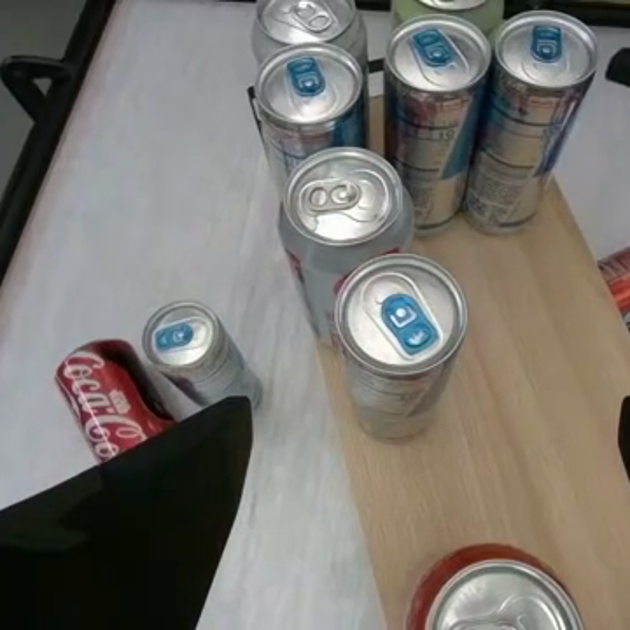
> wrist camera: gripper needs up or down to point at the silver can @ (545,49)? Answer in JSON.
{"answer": "up"}
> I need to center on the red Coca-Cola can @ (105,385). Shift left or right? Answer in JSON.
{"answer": "left"}
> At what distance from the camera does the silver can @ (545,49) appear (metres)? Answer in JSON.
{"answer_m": 0.277}
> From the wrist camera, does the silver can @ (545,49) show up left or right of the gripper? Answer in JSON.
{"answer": "right"}
